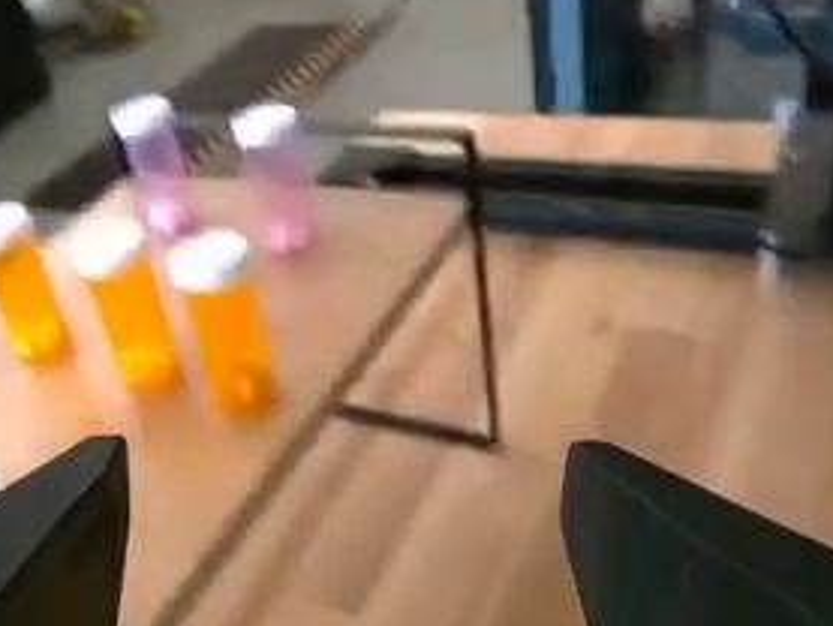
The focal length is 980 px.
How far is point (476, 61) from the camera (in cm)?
300.6
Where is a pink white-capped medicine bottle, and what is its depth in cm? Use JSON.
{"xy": [266, 130], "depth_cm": 40.3}
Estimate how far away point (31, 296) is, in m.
0.39
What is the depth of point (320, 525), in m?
0.50
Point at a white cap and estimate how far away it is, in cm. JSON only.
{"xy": [205, 263], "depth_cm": 31.8}
